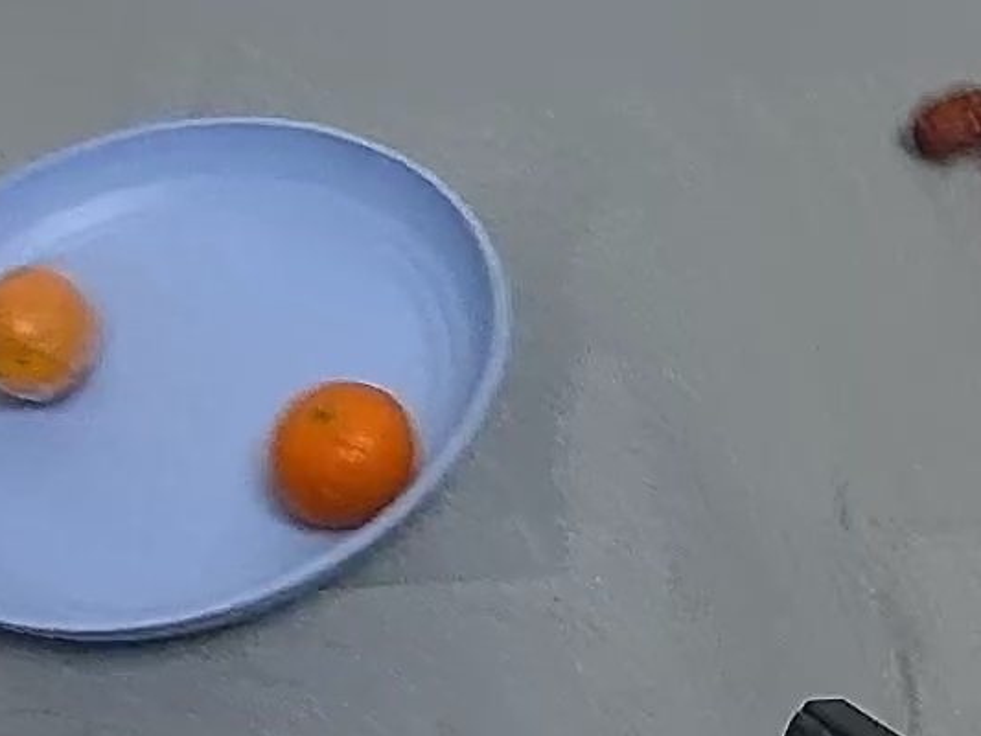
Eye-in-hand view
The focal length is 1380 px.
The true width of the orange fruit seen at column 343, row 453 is 3.8 cm.
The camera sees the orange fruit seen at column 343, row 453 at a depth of 34.9 cm.
